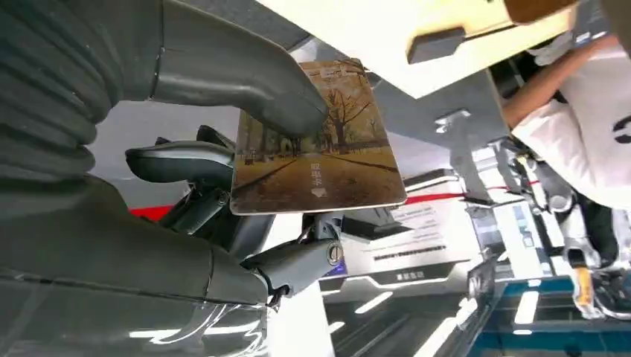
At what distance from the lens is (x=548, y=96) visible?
2.736 ft

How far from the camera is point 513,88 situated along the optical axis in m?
0.917

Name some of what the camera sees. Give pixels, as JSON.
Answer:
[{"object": "card", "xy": [316, 141]}]

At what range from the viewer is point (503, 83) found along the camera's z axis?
931 mm

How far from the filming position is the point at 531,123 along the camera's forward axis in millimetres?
863

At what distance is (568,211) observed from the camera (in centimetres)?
148.3

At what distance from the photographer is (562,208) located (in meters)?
1.491
